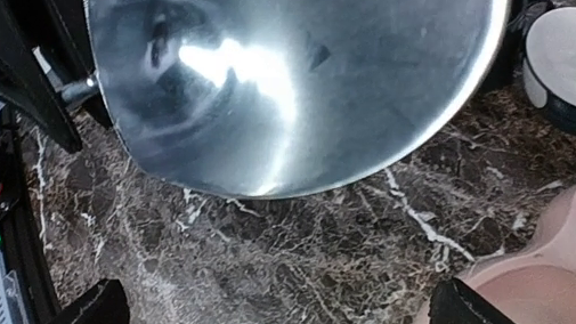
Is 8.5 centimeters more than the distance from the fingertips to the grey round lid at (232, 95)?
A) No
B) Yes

B)

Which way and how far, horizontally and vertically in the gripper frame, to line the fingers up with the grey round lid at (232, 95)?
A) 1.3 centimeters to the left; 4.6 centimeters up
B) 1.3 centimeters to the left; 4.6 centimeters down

A)

